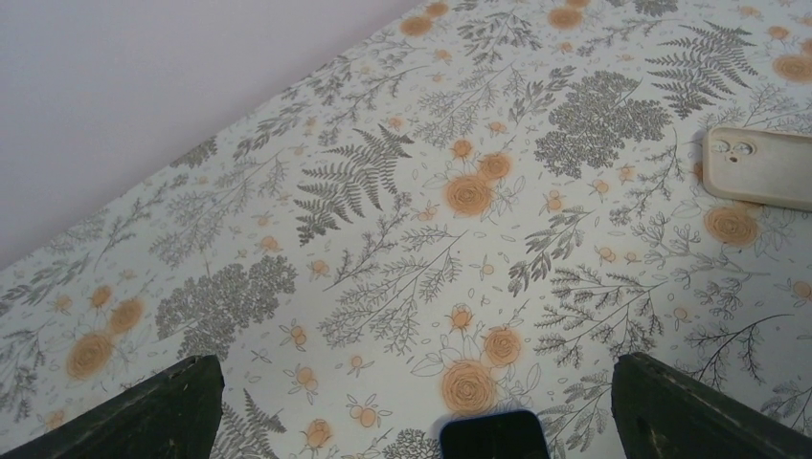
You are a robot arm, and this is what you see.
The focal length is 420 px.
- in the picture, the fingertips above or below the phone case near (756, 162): below
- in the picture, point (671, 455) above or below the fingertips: below
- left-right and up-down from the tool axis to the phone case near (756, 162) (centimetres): right by 30.8, then down by 3.0
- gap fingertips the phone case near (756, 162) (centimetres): 42.5
